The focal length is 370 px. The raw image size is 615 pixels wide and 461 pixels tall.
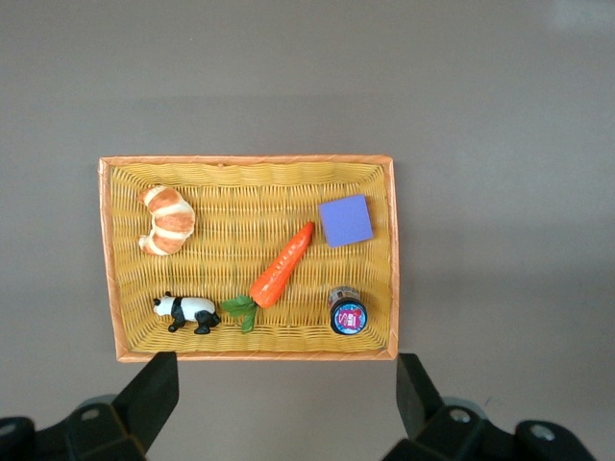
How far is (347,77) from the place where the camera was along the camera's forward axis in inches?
21.54

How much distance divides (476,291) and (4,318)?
0.735 metres

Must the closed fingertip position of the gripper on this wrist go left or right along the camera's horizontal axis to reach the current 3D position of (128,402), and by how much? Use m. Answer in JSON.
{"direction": "left", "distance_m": 0.046}

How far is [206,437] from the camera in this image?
1.955 feet

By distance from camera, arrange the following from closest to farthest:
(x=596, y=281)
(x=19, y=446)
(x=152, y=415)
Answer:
(x=19, y=446)
(x=152, y=415)
(x=596, y=281)

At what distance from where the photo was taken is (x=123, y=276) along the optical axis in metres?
0.525

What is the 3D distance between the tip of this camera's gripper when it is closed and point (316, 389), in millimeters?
466

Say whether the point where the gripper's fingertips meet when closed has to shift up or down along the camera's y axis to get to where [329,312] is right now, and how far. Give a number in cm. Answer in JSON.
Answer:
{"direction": "down", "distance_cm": 5.7}

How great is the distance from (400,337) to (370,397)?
0.356 feet

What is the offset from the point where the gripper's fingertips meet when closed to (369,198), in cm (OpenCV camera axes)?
(9.5, -11.4, 37.3)

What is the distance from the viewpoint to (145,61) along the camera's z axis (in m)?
0.541

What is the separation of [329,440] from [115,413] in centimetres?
57.2

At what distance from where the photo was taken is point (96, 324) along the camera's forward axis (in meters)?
0.576

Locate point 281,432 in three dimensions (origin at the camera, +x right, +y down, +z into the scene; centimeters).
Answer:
(-4.8, 32.0, 59.7)

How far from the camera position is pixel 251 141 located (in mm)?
554

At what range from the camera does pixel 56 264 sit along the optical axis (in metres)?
0.566

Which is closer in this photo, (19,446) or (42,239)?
(19,446)

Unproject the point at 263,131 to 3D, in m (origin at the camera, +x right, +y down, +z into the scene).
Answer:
(-0.069, -0.154, 0.553)

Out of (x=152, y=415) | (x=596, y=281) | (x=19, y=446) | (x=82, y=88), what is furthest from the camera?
(x=596, y=281)

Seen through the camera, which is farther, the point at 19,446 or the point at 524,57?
the point at 524,57

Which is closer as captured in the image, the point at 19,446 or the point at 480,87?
the point at 19,446

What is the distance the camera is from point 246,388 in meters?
0.589

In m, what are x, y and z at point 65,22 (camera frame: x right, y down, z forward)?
(-0.354, -0.307, 0.534)

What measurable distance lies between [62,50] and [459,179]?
61.6 centimetres

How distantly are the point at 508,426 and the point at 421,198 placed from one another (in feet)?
1.318

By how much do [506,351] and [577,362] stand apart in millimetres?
117

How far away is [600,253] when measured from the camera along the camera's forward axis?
578 mm
